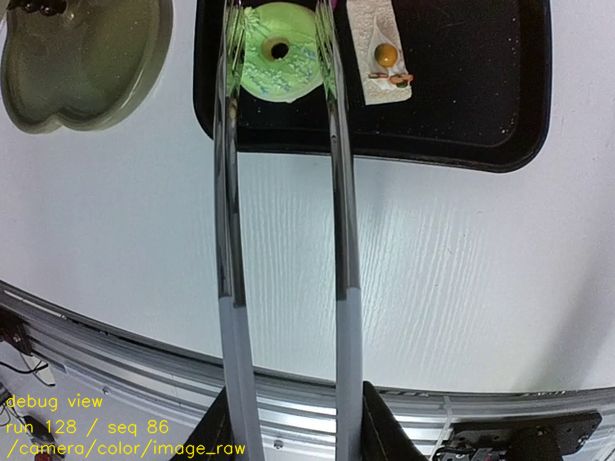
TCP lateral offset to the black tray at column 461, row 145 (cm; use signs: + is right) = 11
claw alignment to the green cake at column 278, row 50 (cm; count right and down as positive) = [-1, -11]
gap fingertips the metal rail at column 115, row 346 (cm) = 34
